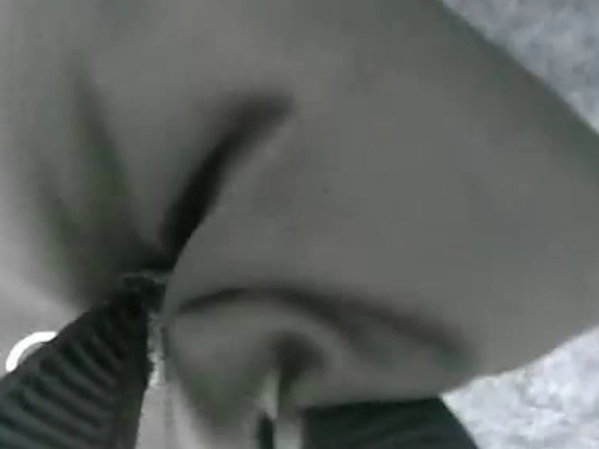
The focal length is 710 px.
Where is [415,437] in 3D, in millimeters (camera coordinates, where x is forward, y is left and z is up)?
(93, -14, -26)

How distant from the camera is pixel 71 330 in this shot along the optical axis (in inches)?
4.23

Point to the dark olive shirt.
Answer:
(368, 156)

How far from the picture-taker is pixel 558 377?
0.448 feet

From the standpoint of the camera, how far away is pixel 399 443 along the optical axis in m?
0.092

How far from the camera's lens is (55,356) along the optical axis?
0.334ft

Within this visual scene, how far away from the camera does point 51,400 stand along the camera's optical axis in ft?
0.310

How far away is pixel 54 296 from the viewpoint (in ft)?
0.423

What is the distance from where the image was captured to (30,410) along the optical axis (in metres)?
0.092

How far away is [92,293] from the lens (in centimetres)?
13.0
